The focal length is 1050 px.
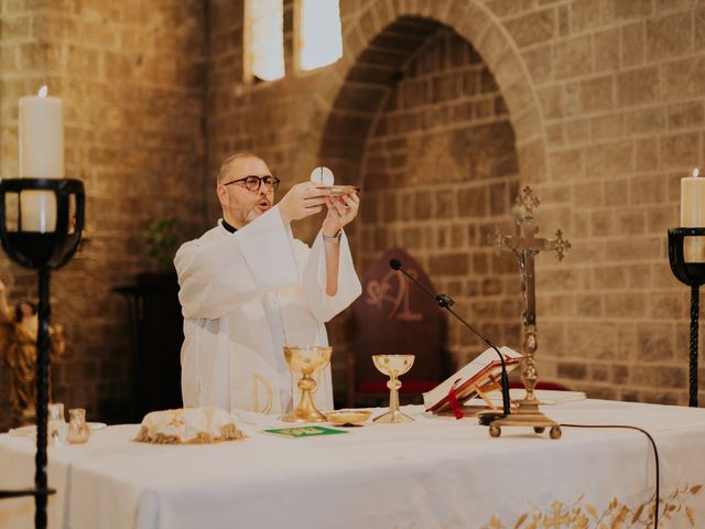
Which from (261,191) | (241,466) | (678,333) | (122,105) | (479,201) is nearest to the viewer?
(241,466)

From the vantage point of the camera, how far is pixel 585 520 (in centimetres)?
263

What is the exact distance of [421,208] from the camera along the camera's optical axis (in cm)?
857

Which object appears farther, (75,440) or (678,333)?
(678,333)

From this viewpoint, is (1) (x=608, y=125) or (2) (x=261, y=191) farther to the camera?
(1) (x=608, y=125)

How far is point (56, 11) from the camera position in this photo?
9117 millimetres

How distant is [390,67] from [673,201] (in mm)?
3305

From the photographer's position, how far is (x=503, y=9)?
6977mm

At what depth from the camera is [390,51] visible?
8.37 m

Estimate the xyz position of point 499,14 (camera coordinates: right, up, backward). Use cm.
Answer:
(98, 166, -700)

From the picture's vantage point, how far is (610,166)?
620 cm

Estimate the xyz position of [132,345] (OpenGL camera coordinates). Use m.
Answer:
(-1.97, -0.73, -9.47)

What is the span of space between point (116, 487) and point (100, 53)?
7.83 m

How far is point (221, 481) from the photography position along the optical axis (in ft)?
6.82

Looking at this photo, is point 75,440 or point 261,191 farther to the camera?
point 261,191

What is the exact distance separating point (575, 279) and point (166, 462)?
14.6ft

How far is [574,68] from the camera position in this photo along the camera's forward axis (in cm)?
643

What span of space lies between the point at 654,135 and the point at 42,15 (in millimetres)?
5553

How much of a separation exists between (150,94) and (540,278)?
15.4ft

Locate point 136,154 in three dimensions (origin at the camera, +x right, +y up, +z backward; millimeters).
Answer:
(-1977, 1001, -9633)

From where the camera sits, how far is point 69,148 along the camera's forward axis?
917 cm

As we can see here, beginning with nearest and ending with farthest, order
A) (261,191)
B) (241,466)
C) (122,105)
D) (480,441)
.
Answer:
(241,466) < (480,441) < (261,191) < (122,105)

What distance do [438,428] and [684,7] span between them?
12.6 ft
